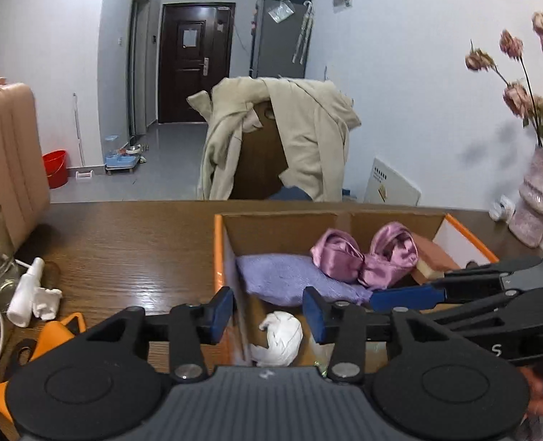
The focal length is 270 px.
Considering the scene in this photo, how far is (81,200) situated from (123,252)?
2.039m

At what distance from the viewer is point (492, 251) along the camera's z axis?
1.318 feet

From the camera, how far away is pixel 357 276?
0.276 meters

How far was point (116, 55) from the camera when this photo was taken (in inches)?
80.97

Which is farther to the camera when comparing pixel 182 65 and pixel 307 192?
pixel 182 65

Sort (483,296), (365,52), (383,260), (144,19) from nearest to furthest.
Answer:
(483,296) → (383,260) → (365,52) → (144,19)

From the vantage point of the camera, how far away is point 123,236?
33.5cm

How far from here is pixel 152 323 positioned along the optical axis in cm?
9.2

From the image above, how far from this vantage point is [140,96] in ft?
10.526

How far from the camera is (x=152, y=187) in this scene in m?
2.109

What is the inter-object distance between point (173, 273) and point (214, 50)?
4.442m

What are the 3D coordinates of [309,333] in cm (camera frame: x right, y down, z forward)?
(3.6, 10.7, 23.7)

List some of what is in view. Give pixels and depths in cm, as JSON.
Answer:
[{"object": "white wad", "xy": [282, 337], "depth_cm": 20.1}, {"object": "cardboard box", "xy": [342, 221], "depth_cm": 31.0}]

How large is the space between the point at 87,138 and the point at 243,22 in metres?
3.034

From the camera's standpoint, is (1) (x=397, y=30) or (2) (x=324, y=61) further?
(2) (x=324, y=61)

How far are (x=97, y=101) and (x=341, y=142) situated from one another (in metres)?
2.199

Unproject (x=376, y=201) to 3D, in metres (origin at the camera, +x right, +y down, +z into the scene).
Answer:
(0.561, -0.100, 1.354)

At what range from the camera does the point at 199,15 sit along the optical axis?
128.17 inches
